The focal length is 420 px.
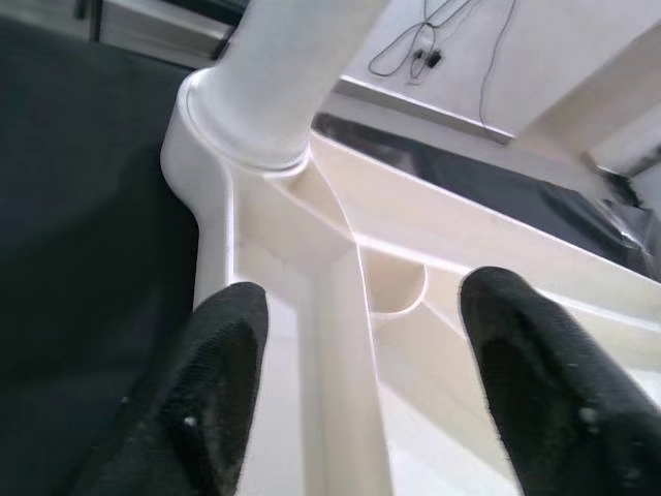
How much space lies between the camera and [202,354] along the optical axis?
0.07 m

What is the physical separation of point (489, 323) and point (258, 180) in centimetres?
9.9

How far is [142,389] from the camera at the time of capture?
0.210 feet

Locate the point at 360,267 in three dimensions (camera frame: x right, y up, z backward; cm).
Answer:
(1.3, -0.9, -16.6)

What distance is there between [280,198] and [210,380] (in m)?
0.10

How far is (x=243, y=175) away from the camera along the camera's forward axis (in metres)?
0.15

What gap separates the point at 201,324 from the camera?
7.8 centimetres

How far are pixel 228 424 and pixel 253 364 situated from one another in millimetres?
19

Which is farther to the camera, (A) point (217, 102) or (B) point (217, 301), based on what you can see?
(A) point (217, 102)

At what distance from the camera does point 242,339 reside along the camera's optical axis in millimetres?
82

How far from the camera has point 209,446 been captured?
0.203ft

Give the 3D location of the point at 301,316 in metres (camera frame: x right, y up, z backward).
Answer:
(-0.011, -0.029, -0.168)

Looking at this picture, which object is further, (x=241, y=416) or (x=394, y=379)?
(x=394, y=379)

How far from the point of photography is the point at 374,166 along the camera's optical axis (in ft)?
0.62

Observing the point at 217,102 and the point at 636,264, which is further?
the point at 636,264

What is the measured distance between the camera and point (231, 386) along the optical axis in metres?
0.07

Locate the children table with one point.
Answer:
[341,341]

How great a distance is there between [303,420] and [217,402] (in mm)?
86
